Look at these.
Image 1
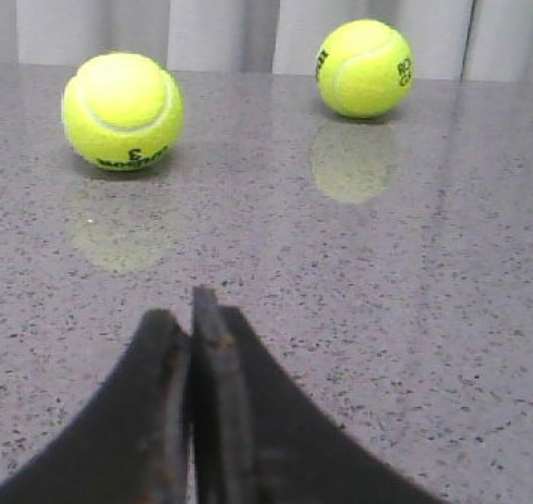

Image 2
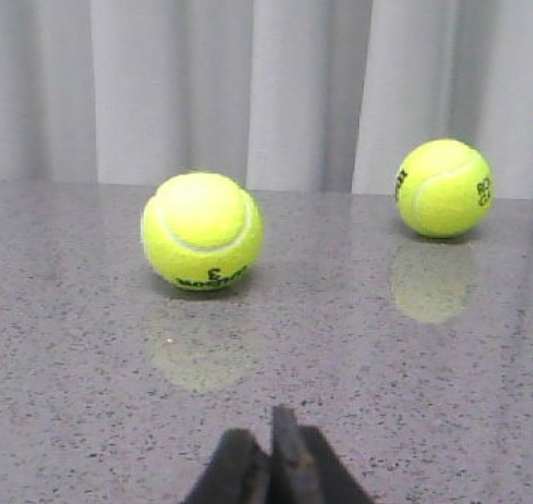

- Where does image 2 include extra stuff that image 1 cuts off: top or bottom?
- Top.
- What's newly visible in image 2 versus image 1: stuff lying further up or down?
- Up.
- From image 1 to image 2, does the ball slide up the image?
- No.
